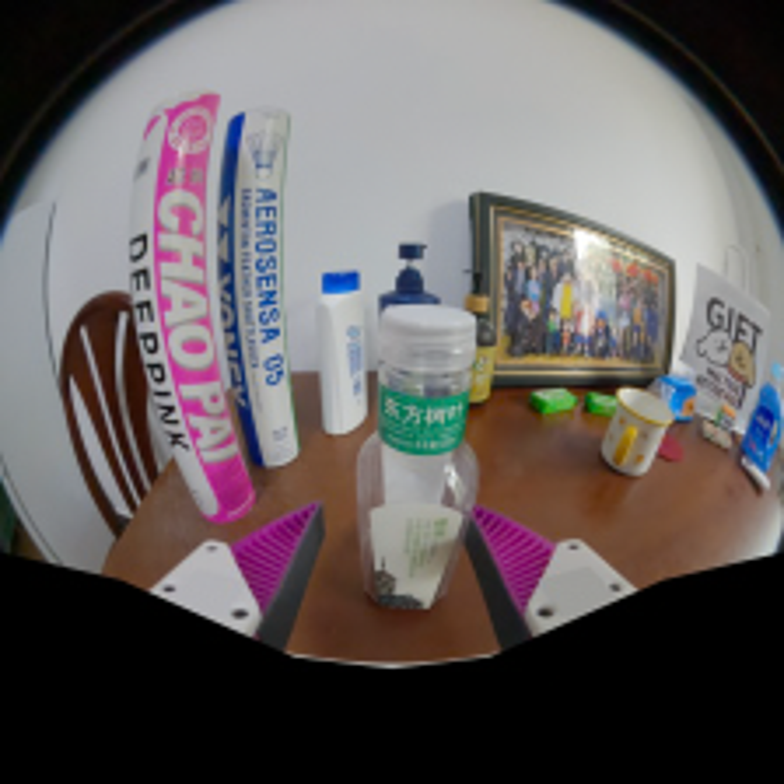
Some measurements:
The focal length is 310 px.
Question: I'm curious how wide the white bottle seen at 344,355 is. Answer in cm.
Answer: About 5.1 centimetres

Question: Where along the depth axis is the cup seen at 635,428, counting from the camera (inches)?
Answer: About 10.5 inches

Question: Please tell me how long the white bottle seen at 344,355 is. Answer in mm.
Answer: About 194 millimetres

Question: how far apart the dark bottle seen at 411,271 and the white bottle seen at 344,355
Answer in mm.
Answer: About 137 millimetres

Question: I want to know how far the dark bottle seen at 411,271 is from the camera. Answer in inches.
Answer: About 14.5 inches

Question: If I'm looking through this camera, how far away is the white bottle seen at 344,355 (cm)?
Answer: About 35.0 centimetres

